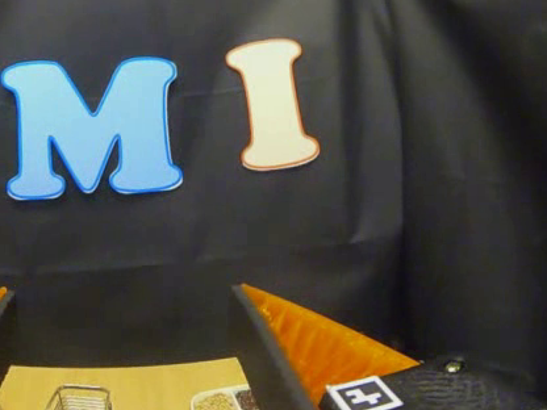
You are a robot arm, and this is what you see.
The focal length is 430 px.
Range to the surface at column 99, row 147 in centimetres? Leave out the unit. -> 70.1
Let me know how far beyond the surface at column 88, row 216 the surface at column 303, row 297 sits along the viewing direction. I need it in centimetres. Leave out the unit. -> 17.9
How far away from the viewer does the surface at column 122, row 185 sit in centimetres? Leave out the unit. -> 73.0
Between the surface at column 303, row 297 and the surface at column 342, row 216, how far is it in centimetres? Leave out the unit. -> 20.7
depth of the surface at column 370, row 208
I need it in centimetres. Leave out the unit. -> 91.0
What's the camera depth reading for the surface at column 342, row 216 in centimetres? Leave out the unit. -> 90.0
